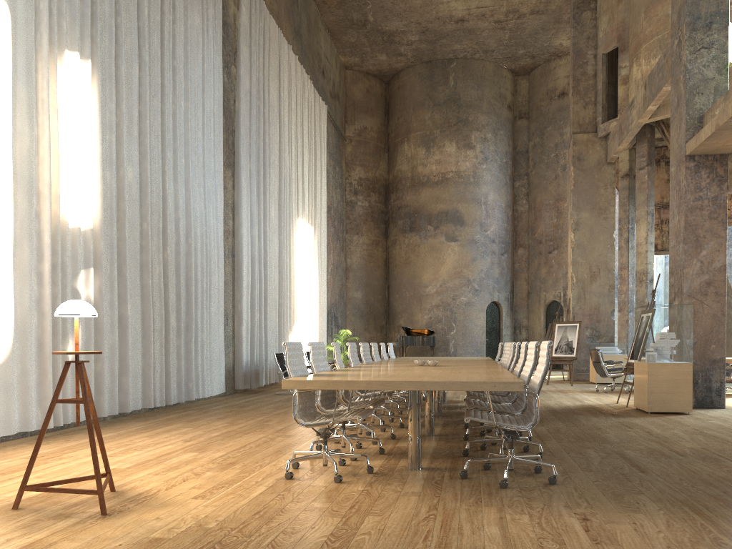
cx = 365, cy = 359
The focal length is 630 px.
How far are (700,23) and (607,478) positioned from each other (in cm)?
832

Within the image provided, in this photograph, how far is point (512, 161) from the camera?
2466 centimetres

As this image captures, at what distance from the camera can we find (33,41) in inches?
267

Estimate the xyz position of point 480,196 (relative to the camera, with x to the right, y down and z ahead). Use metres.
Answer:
(4.29, -6.07, 23.48)

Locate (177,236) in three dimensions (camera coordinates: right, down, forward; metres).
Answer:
(-2.99, -1.94, 9.98)

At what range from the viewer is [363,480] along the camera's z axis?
461 centimetres

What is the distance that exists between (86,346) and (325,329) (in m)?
12.8

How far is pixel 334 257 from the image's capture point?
22213 millimetres

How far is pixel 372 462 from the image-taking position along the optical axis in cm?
530

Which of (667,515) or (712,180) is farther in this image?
(712,180)

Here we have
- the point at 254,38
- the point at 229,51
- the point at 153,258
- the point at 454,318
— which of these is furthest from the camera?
the point at 454,318

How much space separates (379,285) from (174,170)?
15.6 meters

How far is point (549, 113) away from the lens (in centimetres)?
2349

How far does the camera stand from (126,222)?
332 inches

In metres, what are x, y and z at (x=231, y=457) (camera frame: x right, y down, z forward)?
(-1.19, 0.87, 5.55)

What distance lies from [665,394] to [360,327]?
649 inches

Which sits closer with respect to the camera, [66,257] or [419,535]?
[419,535]

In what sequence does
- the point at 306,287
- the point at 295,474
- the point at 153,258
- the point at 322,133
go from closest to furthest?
1. the point at 295,474
2. the point at 153,258
3. the point at 306,287
4. the point at 322,133

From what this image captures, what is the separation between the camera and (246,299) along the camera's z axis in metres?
13.1

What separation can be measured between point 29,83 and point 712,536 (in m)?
7.38

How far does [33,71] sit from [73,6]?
3.95ft

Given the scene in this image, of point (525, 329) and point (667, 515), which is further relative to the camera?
point (525, 329)

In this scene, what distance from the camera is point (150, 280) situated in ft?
29.5
